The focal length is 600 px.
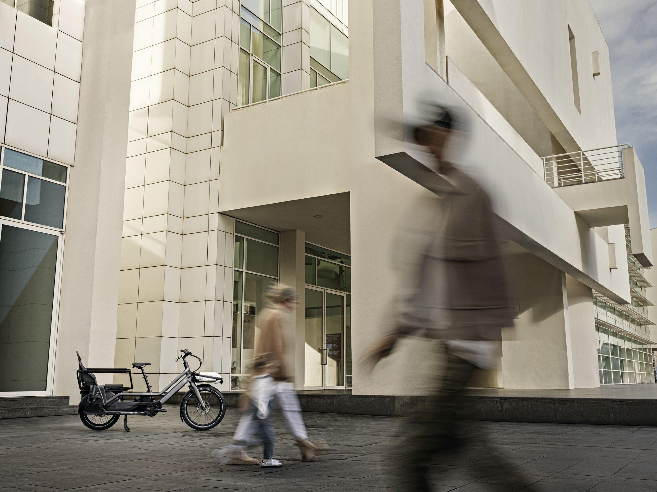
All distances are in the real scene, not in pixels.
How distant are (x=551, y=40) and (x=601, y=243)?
7457mm

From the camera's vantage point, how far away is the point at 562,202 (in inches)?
647

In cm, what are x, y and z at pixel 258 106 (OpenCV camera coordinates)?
(-178, -358, 1543)

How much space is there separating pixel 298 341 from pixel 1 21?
10474 mm

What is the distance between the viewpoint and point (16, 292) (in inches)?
449

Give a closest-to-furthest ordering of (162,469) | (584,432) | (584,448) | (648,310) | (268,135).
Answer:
(162,469) → (584,448) → (584,432) → (268,135) → (648,310)

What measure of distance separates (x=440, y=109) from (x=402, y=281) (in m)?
0.91

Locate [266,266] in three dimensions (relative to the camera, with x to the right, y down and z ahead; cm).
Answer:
(-171, 57, 1675)

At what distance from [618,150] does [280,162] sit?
11636 mm

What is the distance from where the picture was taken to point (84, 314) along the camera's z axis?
12.0 m

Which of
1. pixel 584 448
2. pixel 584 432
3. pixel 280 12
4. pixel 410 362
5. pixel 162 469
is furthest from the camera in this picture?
pixel 280 12

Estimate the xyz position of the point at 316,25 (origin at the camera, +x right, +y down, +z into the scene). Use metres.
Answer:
(-0.37, -6.98, 19.05)

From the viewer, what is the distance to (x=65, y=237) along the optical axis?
12467mm

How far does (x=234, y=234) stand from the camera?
15759 mm

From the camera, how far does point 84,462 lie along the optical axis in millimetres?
5816

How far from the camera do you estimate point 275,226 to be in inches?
658

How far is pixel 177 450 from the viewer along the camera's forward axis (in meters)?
6.69

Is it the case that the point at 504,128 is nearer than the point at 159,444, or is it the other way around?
the point at 159,444

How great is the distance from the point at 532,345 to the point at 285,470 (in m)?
13.7

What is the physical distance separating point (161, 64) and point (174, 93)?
1119 millimetres

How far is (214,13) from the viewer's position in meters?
16.3

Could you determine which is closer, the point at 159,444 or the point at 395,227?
the point at 159,444

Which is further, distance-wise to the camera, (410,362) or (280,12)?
(280,12)
